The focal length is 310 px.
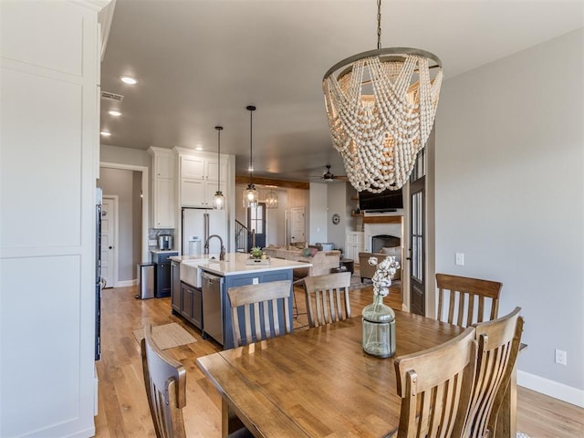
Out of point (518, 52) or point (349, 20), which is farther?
point (518, 52)

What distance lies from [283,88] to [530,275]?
3026 mm

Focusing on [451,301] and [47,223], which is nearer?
[47,223]

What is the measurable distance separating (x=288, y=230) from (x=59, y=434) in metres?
11.0

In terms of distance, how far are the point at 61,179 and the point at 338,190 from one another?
995 cm

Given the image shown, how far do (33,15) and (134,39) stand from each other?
81cm

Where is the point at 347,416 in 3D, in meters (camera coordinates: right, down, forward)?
(0.19, 0.69, 1.08)

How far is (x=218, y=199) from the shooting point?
17.8 ft

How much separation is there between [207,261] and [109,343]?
148cm

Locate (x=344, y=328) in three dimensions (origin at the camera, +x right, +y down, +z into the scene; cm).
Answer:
(34, 70, 200)

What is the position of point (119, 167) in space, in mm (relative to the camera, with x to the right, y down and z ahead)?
(-3403, -1020, 6176)

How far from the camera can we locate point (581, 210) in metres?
2.44

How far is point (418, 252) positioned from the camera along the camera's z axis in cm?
405

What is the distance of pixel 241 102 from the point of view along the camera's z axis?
3922 mm

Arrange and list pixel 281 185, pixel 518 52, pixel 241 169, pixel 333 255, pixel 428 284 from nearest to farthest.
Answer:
1. pixel 518 52
2. pixel 428 284
3. pixel 333 255
4. pixel 241 169
5. pixel 281 185

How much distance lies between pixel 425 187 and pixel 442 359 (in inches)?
125

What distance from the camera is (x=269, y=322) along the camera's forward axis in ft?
6.54

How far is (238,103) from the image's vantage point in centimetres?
395

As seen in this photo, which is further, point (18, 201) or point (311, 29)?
point (311, 29)

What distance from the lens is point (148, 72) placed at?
3.14m

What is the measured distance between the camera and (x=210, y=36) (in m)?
2.53

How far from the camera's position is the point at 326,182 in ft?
37.6

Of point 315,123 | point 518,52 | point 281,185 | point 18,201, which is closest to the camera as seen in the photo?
point 18,201
